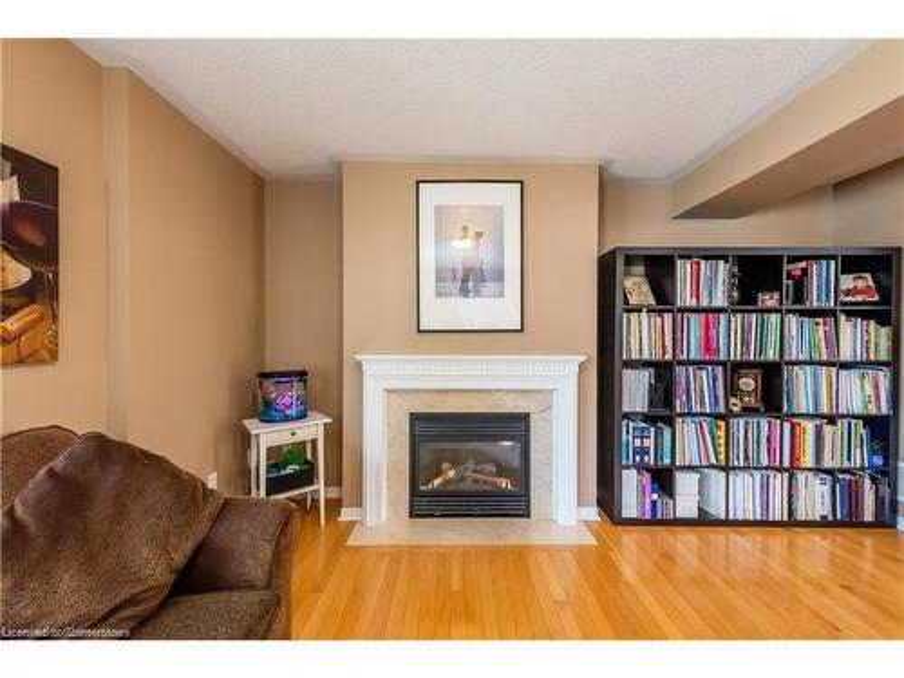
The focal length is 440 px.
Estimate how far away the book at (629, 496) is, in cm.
288.9
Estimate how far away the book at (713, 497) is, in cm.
293.2
